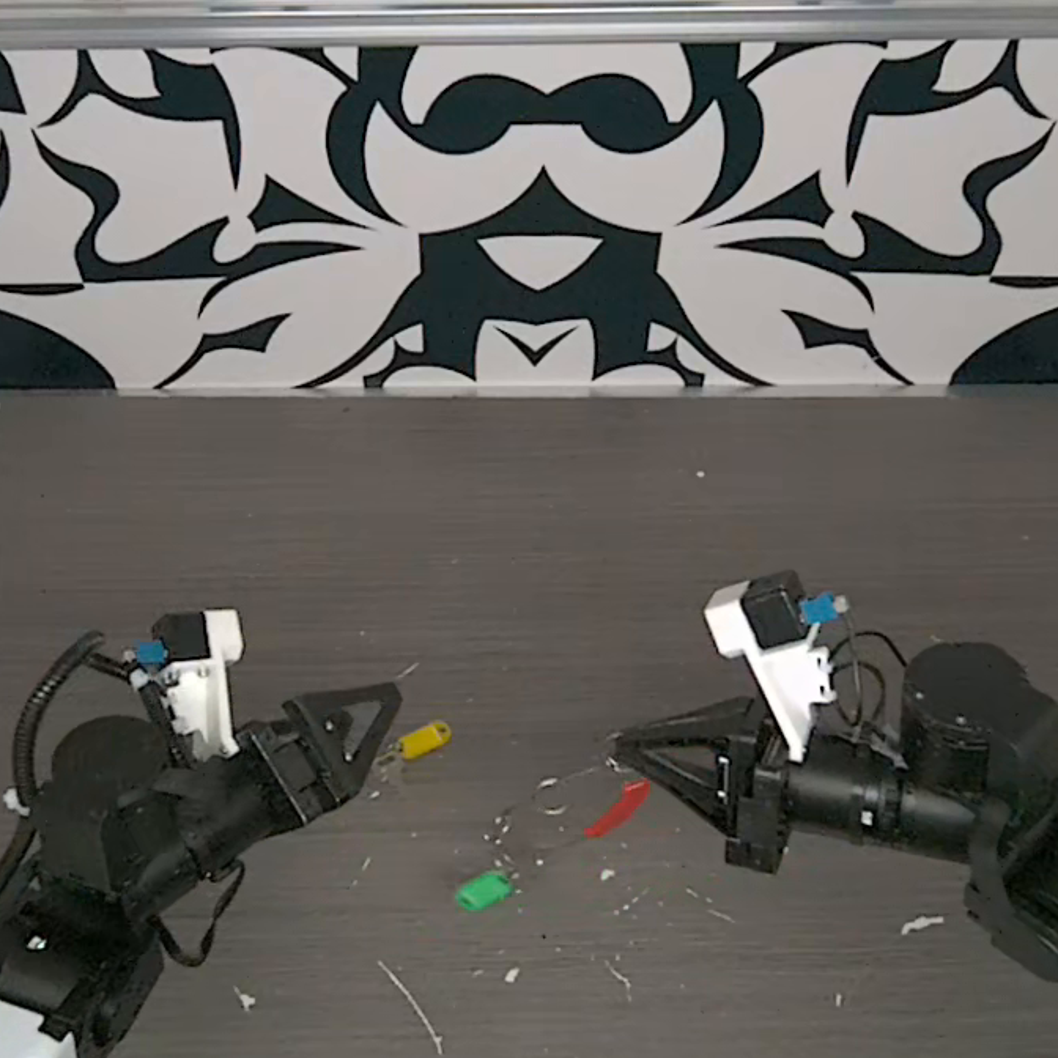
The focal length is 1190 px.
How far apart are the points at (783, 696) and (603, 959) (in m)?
0.346
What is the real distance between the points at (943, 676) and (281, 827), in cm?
38.2
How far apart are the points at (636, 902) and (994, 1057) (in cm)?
26.2
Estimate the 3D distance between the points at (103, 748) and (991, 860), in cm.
43.8
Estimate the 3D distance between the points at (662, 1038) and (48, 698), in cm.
51.0
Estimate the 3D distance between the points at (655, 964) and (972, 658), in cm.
41.8
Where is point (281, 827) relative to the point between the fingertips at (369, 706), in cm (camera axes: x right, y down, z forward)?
-4.5, 6.1, -7.1
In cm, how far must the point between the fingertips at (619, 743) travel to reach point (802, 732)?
10.5
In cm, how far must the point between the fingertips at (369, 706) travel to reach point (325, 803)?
10.7
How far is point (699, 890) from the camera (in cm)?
90.6
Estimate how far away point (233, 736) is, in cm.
69.5
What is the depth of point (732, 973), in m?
0.862
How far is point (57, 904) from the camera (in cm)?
62.5
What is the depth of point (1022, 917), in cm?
54.6
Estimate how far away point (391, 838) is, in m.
0.934
